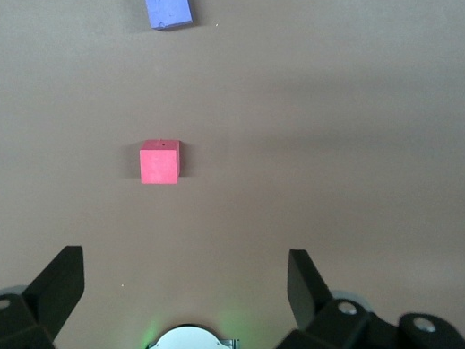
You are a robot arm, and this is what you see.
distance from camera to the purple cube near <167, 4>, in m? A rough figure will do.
The camera is 0.51 m from the purple cube near <167, 4>.
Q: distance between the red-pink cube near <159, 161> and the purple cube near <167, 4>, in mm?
Estimated: 243 mm.
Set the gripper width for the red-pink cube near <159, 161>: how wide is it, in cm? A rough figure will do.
It measures about 6 cm.
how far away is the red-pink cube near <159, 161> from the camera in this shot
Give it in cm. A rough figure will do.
57 cm.
